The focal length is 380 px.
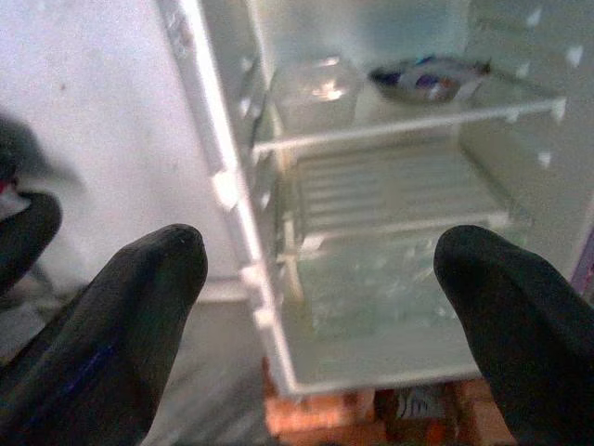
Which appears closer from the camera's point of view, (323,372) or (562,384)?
(562,384)

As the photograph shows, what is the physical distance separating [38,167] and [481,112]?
0.910m

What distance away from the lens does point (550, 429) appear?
6.4 cm

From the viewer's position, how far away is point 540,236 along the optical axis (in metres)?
0.503

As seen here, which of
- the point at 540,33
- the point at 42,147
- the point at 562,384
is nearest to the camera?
the point at 562,384

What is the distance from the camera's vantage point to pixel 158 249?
79 mm

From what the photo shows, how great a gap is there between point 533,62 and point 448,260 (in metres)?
0.488

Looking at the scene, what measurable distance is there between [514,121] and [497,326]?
21.41 inches

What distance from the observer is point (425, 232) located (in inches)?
20.82

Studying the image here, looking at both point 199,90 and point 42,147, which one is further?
point 42,147

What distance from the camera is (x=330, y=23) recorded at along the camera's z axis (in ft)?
1.910

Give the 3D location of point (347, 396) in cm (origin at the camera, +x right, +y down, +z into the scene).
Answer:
(8.5, 30.8, 66.9)

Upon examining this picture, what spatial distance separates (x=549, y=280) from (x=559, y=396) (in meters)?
0.020

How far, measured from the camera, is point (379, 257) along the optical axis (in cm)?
56.6

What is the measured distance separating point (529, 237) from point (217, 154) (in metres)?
0.446

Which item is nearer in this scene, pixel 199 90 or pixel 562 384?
pixel 562 384

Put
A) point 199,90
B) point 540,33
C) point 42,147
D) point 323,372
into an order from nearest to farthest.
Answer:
point 199,90
point 540,33
point 323,372
point 42,147

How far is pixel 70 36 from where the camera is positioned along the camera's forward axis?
2.240 feet

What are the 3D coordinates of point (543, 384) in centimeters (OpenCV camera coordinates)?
(4.2, 2.8, 6.5)

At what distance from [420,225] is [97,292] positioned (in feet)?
1.631

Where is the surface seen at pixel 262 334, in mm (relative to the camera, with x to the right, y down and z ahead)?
(-50, 150, 505)

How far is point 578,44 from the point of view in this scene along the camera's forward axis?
395mm

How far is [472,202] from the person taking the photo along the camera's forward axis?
539 mm
